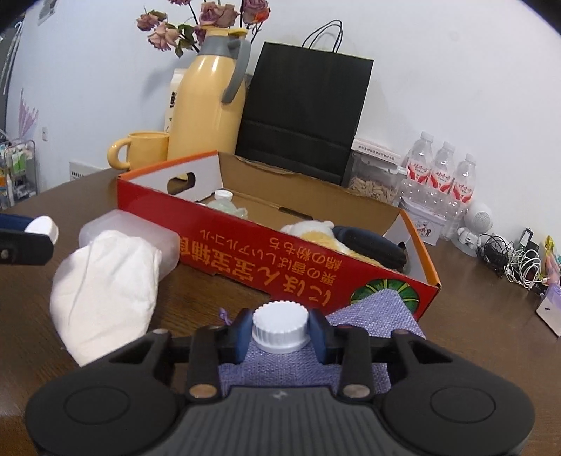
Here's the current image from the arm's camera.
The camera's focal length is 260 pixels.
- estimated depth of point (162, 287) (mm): 213
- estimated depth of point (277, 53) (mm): 447
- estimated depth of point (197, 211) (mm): 210
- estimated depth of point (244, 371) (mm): 140
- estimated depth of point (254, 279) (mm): 228
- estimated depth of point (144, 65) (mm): 625
